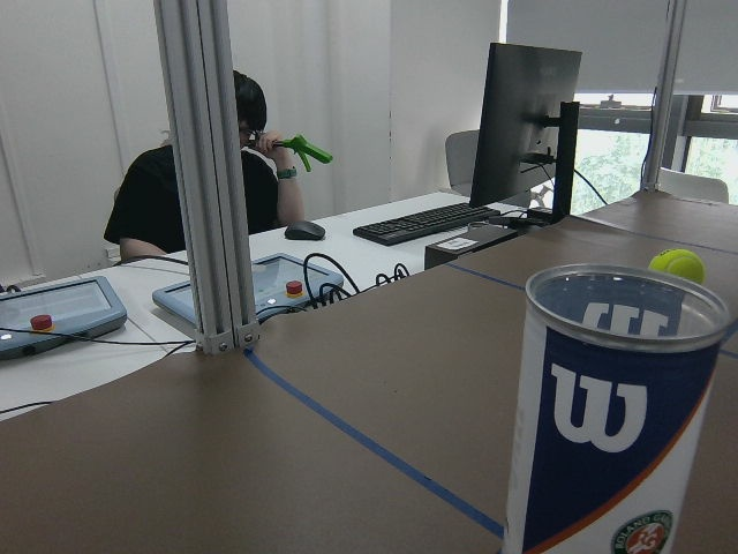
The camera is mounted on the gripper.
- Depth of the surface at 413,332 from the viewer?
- The depth is 19.0 inches.
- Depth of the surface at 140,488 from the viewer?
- The depth is 12.3 inches.
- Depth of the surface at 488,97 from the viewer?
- The depth is 34.0 inches.
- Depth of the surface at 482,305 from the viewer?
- The depth is 21.3 inches.
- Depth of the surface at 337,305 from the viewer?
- The depth is 21.7 inches.
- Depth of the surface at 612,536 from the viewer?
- The depth is 6.5 inches.
